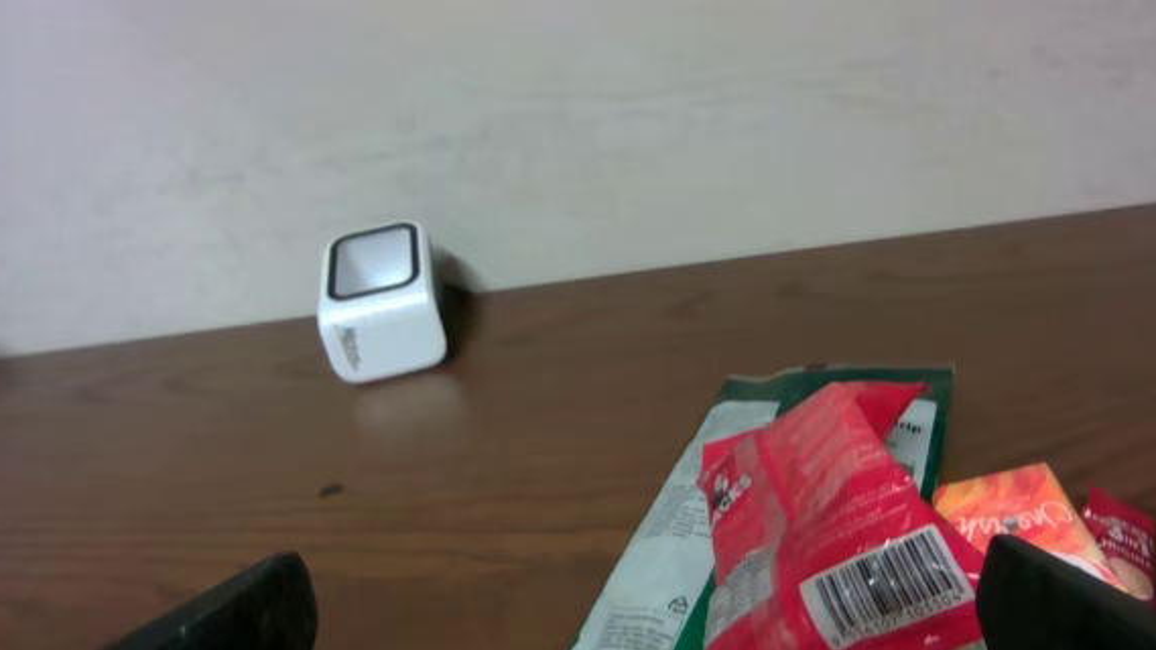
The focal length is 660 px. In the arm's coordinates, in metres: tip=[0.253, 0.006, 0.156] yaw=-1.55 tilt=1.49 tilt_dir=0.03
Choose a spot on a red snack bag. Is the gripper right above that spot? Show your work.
Red snack bag: at (850, 569)
Where the gripper would land: below the image
Offset right in the image: about 0.049 m
Offset up in the image: about 0.070 m
Image right, in the arm's axes = (cos(yaw), sin(yaw)) = (cos(-1.55), sin(-1.55)) = (0.021, -1.000)
Image up, in the arm's axes = (-sin(yaw), cos(yaw)) = (1.000, 0.021)
Move = offset right * image right + offset up * image up = 0.049 * (0.021, -1.000) + 0.070 * (1.000, 0.021) = (0.071, -0.048) m
New position = tip + move = (0.253, 0.006) + (0.071, -0.048) = (0.324, -0.042) m
Length of the move = sqrt(0.071^2 + (-0.048)^2) = 0.086 m
Lined up (within 0.02 m)? 0.086 >= 0.02, so no
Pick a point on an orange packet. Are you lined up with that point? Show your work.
Orange packet: at (1012, 500)
Where the gripper would land: below the image
Offset right in the image: about 0.134 m
Offset up in the image: about 0.142 m
Image right, in the arm's axes = (cos(yaw), sin(yaw)) = (cos(-1.55), sin(-1.55)) = (0.021, -1.000)
Image up, in the arm's axes = (-sin(yaw), cos(yaw)) = (1.000, 0.021)
Move = offset right * image right + offset up * image up = 0.134 * (0.021, -1.000) + 0.142 * (1.000, 0.021) = (0.145, -0.131) m
New position = tip + move = (0.253, 0.006) + (0.145, -0.131) = (0.398, -0.125) m
Length of the move = sqrt(0.145^2 + (-0.131)^2) = 0.195 m
Lined up (within 0.02 m)? 0.195 >= 0.02, so no
